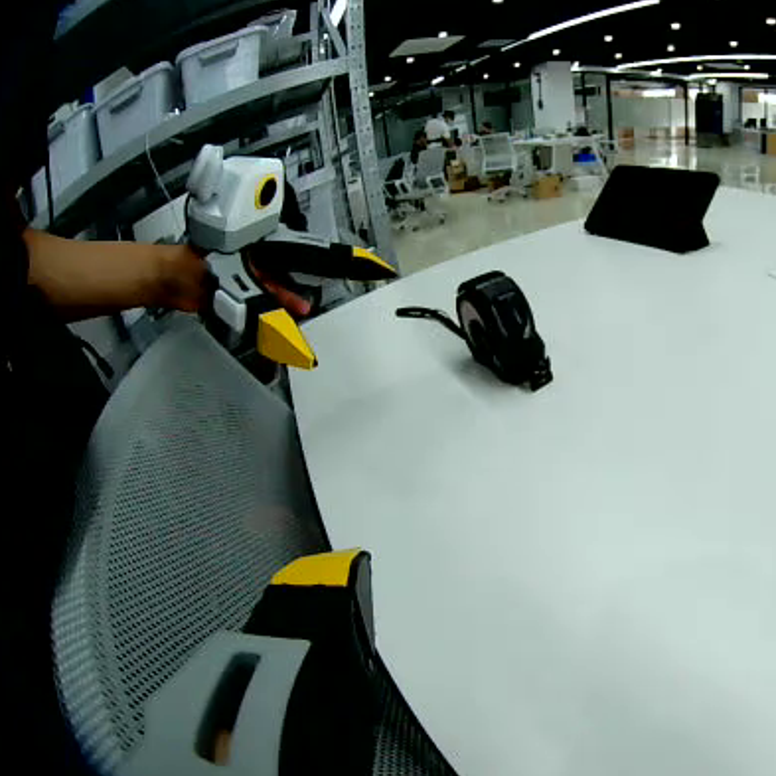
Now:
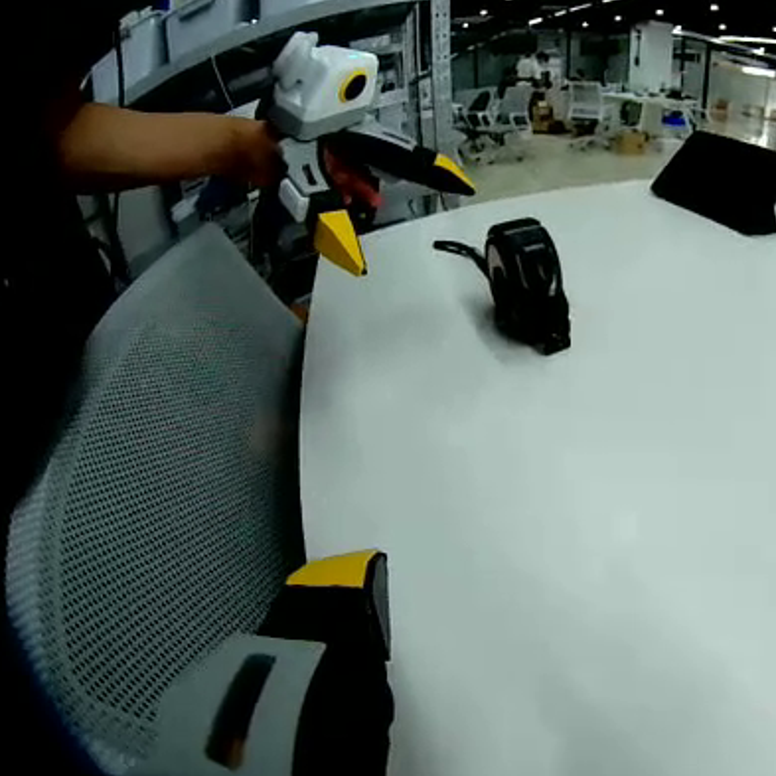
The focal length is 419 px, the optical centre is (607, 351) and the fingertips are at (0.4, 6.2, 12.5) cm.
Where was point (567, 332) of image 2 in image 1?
[548, 368]
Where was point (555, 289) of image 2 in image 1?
[529, 331]
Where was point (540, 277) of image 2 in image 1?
[516, 322]
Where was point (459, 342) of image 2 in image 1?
[446, 395]
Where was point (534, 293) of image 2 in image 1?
[511, 338]
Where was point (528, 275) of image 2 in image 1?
[505, 322]
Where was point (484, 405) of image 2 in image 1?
[488, 445]
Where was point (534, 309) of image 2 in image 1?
[513, 352]
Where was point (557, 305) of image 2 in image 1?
[534, 345]
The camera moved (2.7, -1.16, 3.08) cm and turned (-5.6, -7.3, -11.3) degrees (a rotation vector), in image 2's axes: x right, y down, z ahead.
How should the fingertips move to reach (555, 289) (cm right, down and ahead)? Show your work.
Same point in image 1: (529, 331)
Lens distortion: small
Without the rotation = (529, 331) rotated by (5.6, 7.3, 11.3) degrees = (592, 281)
Shift in x = 592 - 555 = 37 px
Pixels from centre = 592 - 607 = -15 px
Depth = (focal length * move right - pixels from centre * move ahead) / shift = (419 * 2.7 - (-15) * 3.08) / 37 = (1131.3 - (-46.2)) / 37 = 1177.5 / 37 = 31.8 cm
Right of the camera = (x - centre x) * depth / focal length = (555 - 607) * 31.8 / 419 = -3.9 cm
Down from the camera = (y - centre y) * depth / focal length = (289 - 351) * 31.8 / 419 = -4.7 cm
Offset = (right, down, depth) - fingertips = (-3.9, -4.7, 31.8) - (0.4, 6.2, 12.5) = (-4.3, -10.9, 19.3) cm
If I closed now, would that point be between the fingertips? no
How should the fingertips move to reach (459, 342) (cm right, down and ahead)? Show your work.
Same point in image 1: (446, 395)
Lens distortion: small
Without the rotation = (446, 395) rotated by (5.6, 7.3, 11.3) degrees = (503, 327)
Shift in x = 503 - 459 = 44 px
Pixels from centre = 503 - 607 = -104 px
Depth = (focal length * move right - pixels from centre * move ahead) / shift = (419 * 2.7 - (-104) * 3.08) / 44 = (1131.3 - (-320.32)) / 44 = 1451.62 / 44 = 33.0 cm
Right of the camera: about -12.2 cm
Down from the camera: about -0.8 cm
Offset = (right, down, depth) - fingertips = (-12.2, -0.8, 33.0) - (0.4, 6.2, 12.5) = (-12.6, -7.0, 20.5) cm
If I closed now, would that point be between the fingertips? no
